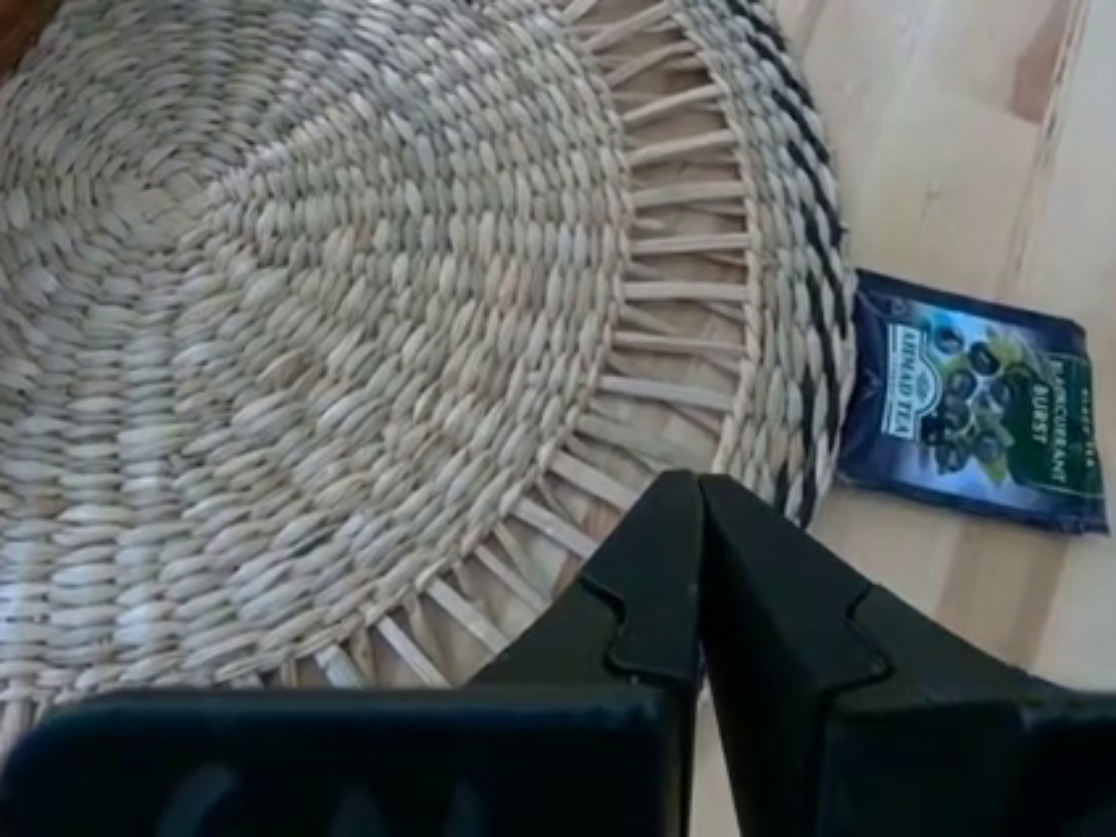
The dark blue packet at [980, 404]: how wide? About 7 centimetres
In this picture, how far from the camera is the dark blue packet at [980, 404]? About 24 centimetres
